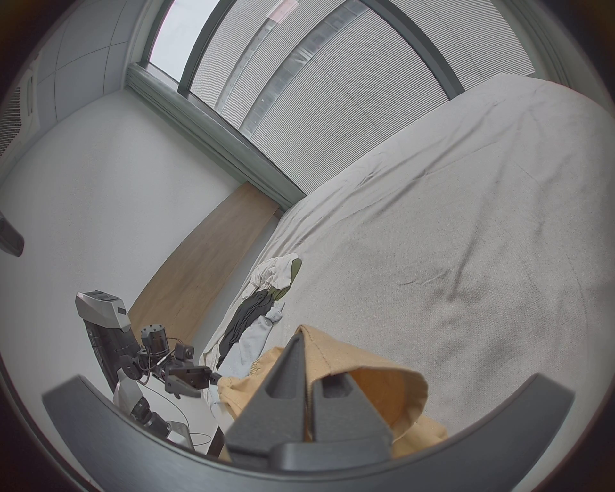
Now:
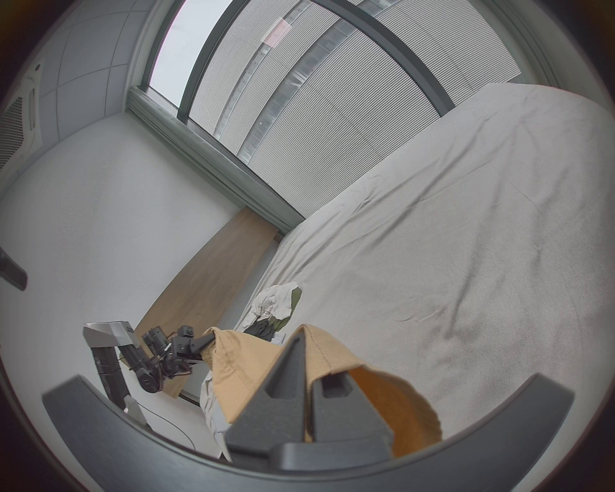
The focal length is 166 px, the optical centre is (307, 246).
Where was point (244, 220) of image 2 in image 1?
[244, 195]
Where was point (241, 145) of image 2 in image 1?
[242, 122]
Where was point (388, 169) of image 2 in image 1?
[393, 147]
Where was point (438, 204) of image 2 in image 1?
[442, 177]
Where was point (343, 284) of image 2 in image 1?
[344, 252]
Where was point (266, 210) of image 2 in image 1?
[267, 185]
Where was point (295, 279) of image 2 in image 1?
[296, 250]
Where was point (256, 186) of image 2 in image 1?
[257, 161]
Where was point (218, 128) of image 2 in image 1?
[219, 104]
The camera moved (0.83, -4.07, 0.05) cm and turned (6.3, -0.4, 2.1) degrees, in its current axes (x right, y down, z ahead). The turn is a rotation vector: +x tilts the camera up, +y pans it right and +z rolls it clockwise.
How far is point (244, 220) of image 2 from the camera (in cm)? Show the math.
Match in image 1: (244, 195)
Lens distortion: small
With the camera's turn undone = (244, 195) rotated by (-6.3, 0.4, -2.1) degrees = (246, 217)
Shift in y = 217 − 220 = -3 px, too small to triangulate
Depth by eye ≈ 139.7 cm
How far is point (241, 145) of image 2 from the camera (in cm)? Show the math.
Match in image 1: (242, 122)
Lens distortion: too large to triangulate
Depth by eye ≈ 125.5 cm
